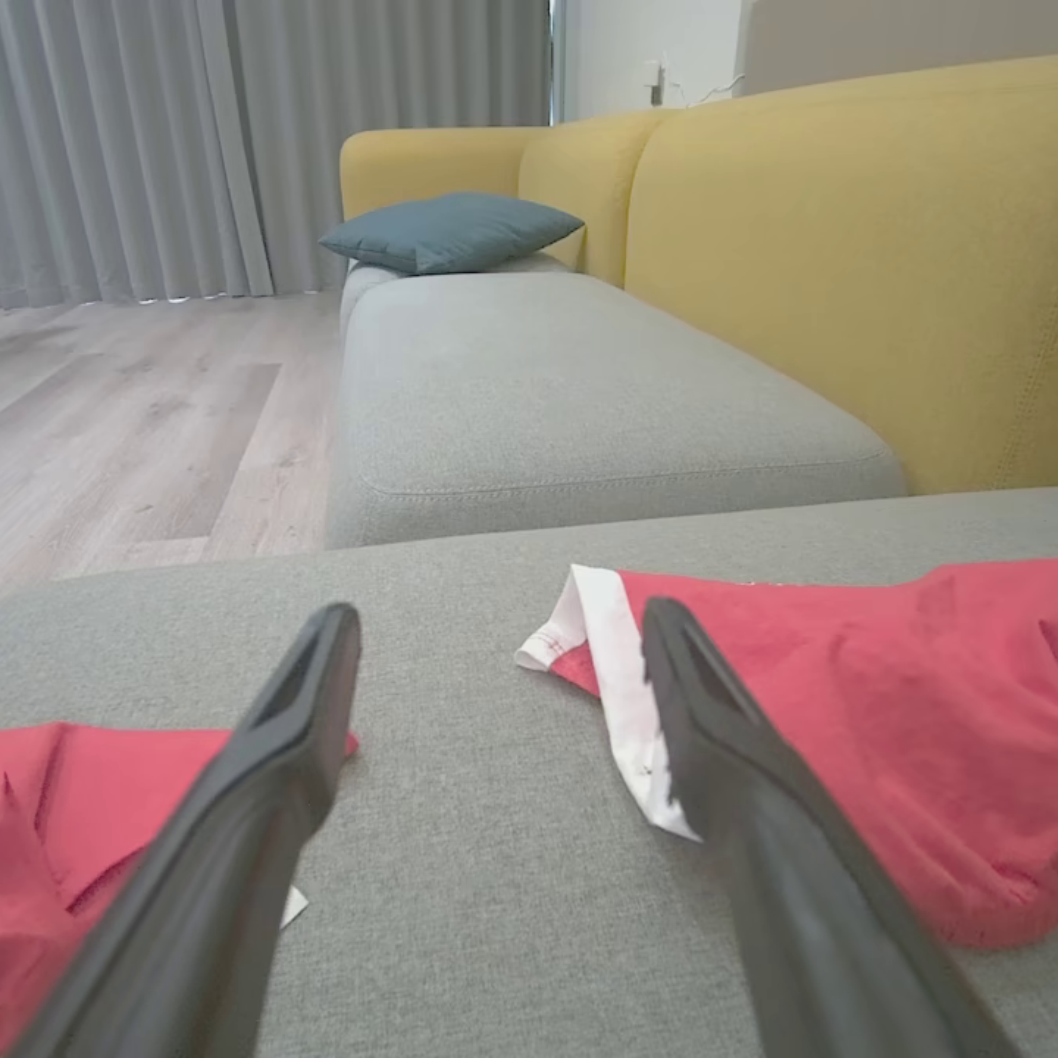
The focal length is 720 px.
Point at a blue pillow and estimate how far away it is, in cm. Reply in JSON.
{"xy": [450, 231], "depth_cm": 161.1}
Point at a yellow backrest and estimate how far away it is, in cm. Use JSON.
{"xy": [998, 250], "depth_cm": 61.9}
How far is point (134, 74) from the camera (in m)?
2.991
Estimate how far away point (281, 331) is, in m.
2.763
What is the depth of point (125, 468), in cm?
156.1
